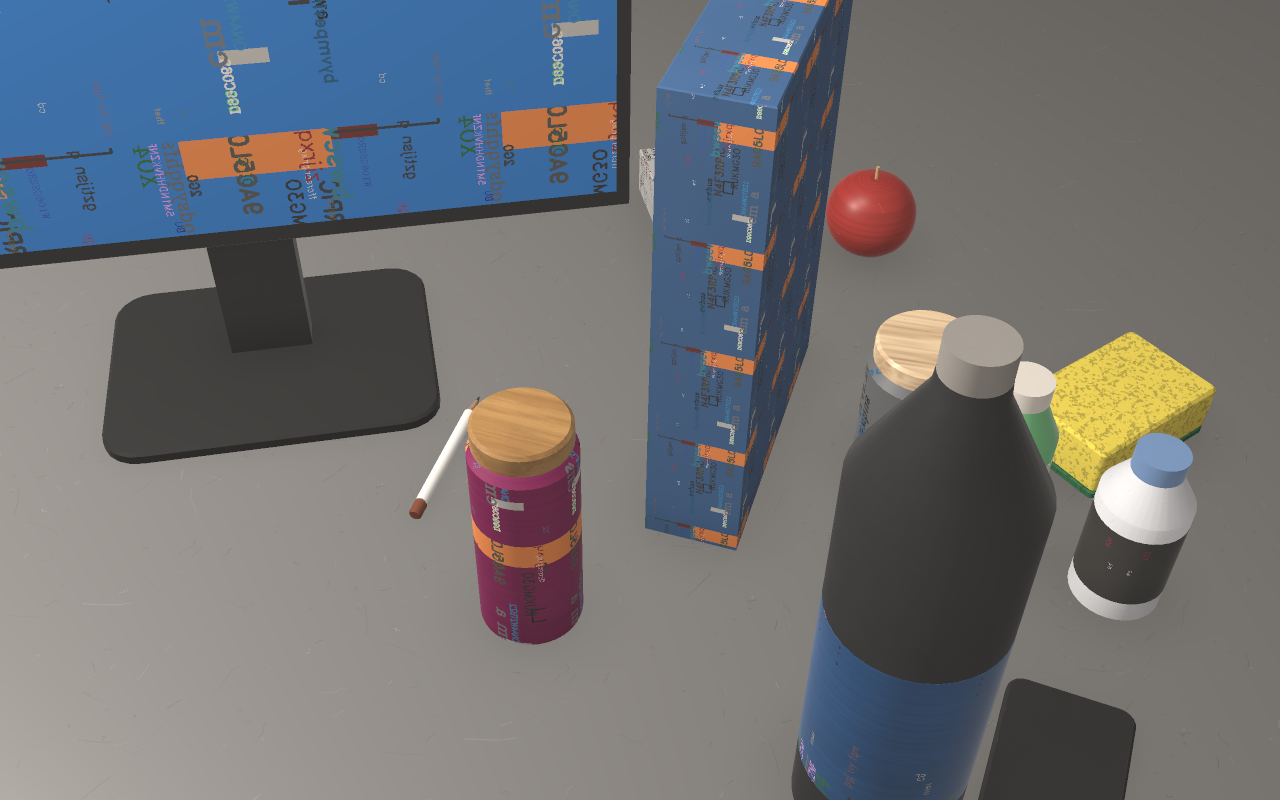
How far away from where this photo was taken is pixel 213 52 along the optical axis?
31.55 inches

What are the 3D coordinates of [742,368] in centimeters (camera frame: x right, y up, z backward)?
(5.6, 1.7, -75.1)

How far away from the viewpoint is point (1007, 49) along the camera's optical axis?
131.4 cm

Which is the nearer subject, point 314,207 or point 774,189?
point 774,189

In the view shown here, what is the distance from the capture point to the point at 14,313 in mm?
1007

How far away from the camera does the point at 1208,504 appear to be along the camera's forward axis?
0.89m

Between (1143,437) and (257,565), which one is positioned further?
(257,565)

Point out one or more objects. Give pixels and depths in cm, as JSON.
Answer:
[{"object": "pen", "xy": [442, 464], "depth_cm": 89.0}, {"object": "bottle", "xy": [925, 580], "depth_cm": 55.0}]

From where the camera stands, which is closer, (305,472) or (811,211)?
(811,211)

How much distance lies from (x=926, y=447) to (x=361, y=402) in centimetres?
49.3

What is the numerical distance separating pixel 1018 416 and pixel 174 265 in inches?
28.52

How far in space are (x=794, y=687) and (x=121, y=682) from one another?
14.81 inches

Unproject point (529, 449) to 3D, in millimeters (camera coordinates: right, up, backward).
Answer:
(-55, -25, -696)

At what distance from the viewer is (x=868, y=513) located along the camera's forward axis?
555mm

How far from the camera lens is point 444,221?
0.91 meters

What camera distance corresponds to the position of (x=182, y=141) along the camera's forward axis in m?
0.84

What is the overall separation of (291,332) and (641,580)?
0.32 metres

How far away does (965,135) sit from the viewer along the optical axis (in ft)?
3.94
